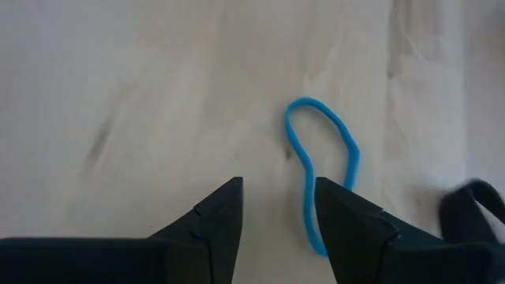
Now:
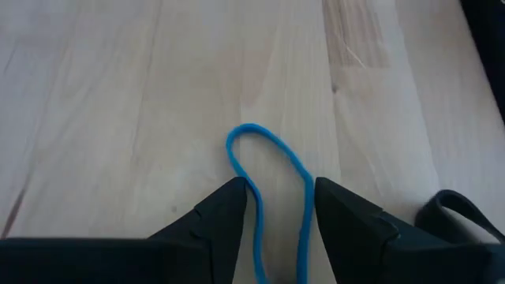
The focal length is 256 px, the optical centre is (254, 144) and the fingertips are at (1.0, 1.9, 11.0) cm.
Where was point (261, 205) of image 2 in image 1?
[311, 171]
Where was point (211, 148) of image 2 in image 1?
[273, 112]
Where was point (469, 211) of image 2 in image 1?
[492, 199]
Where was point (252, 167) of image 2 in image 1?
[306, 133]
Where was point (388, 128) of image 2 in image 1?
[430, 117]
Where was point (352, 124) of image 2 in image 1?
[399, 108]
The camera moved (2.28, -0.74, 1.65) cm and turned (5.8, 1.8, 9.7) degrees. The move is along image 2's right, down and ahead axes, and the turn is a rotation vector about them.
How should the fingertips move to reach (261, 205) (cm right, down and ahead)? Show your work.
Match in image 1: (311, 171)
Lens distortion: small
Corrected for the turn = (311, 171) rotated by (-5.8, -1.8, -9.7) degrees = (309, 188)
Disparity in x = 309 - 261 = 48 px
Pixels from centre = 309 - 254 = 55 px
Depth = (focal length * move right - pixels from centre * move ahead) / disparity = (256 * 2.28 - 55 * 1.65) / 48 = (583.68 - 90.75) / 48 = 492.93 / 48 = 10.3 cm
Right of the camera = (x - centre x) * depth / focal length = (261 - 254) * 10.3 / 256 = 0.3 cm
Down from the camera = (y - centre y) * depth / focal length = (205 - 144) * 10.3 / 256 = 2.5 cm
From the fingertips = (right, down, depth) - fingertips = (0.3, 2.5, 10.3) - (1.0, 1.9, 11.0) = (-0.7, 0.6, -0.7) cm
Between the fingers? yes
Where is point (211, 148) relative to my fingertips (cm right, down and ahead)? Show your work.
Match in image 1: (273, 112)
Lens distortion: small
Corrected for the turn = (273, 112) rotated by (-5.8, -1.8, -9.7) degrees = (261, 136)
Disparity in x = 261 - 211 = 50 px
Pixels from centre = 261 - 254 = 7 px
Depth = (focal length * move right - pixels from centre * move ahead) / disparity = (256 * 2.28 - 7 * 1.65) / 50 = (583.68 - 11.55) / 50 = 572.13 / 50 = 11.4 cm
Right of the camera = (x - centre x) * depth / focal length = (211 - 254) * 11.4 / 256 = -1.9 cm
Down from the camera = (y - centre y) * depth / focal length = (148 - 144) * 11.4 / 256 = 0.2 cm
From the fingertips = (right, down, depth) - fingertips = (-1.9, 0.2, 11.4) - (1.0, 1.9, 11.0) = (-2.9, -1.7, 0.4) cm
Between the fingers? maybe
